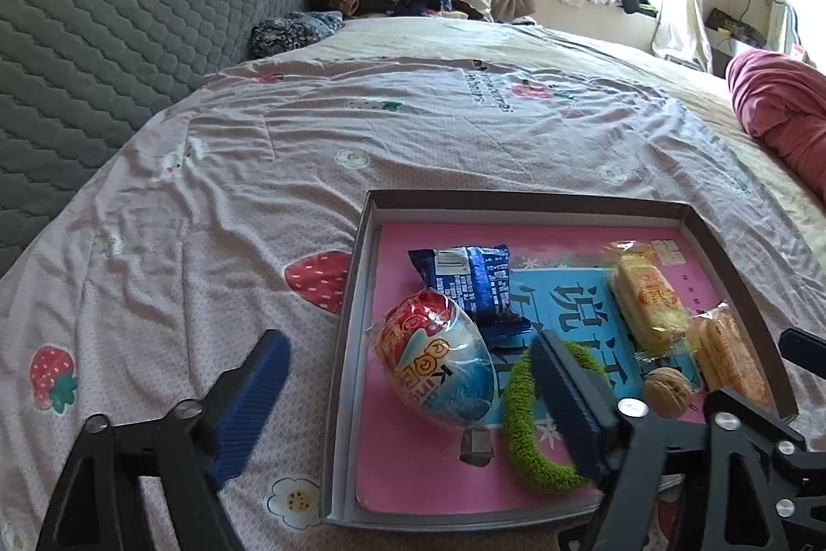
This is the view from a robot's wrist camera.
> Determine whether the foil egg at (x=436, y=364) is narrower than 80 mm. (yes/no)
Yes
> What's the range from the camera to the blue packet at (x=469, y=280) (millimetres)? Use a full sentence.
The blue packet at (x=469, y=280) has a depth from the camera of 218 mm.
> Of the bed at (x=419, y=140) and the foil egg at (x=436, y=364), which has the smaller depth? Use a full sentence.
Of the bed at (x=419, y=140) and the foil egg at (x=436, y=364), the one in front from the camera's view is the foil egg.
